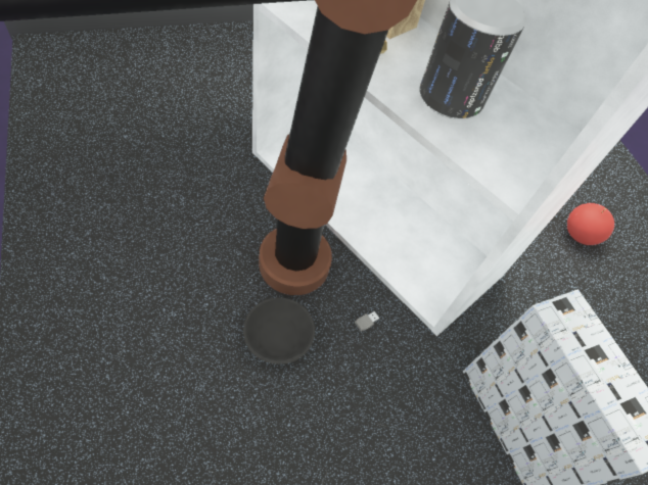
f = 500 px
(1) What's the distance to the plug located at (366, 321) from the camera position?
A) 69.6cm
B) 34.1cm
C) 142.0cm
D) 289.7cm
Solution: A)
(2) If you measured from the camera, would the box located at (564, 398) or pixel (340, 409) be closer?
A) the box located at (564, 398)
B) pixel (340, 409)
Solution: A)
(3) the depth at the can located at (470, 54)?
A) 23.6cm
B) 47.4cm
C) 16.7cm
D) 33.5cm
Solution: B)
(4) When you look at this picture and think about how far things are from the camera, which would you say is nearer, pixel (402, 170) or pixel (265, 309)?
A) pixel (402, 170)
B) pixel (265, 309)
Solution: B)
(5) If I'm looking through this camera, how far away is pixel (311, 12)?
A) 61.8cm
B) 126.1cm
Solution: A)
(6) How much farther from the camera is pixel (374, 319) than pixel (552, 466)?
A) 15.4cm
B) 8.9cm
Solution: A)
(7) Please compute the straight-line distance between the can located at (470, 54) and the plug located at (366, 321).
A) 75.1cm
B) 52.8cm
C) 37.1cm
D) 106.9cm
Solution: C)
